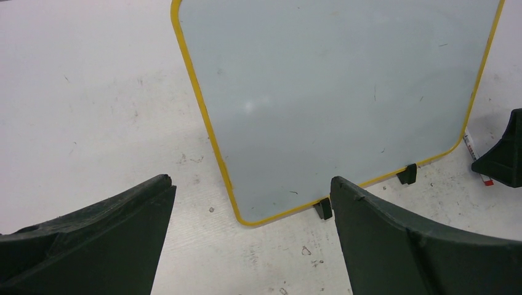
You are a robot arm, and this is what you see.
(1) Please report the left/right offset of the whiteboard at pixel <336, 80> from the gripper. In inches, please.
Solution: Right 3.3 in.
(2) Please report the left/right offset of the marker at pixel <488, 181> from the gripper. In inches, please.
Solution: Right 14.2 in.
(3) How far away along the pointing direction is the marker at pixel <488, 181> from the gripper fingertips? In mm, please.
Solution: ~146 mm.
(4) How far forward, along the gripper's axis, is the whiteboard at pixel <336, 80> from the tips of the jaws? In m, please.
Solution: ~0.153 m.
